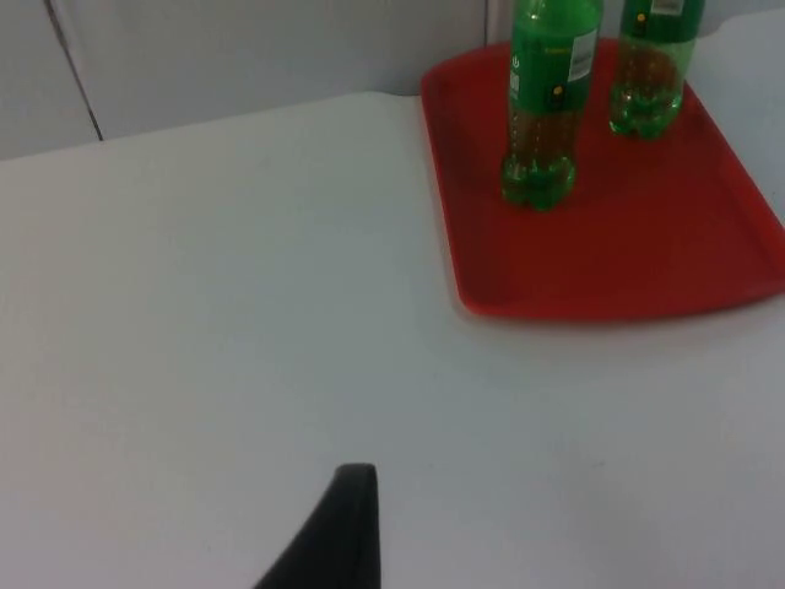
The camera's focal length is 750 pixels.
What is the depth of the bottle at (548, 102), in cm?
55.7
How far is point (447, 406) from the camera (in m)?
0.50
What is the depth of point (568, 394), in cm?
50.3
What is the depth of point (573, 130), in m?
0.59
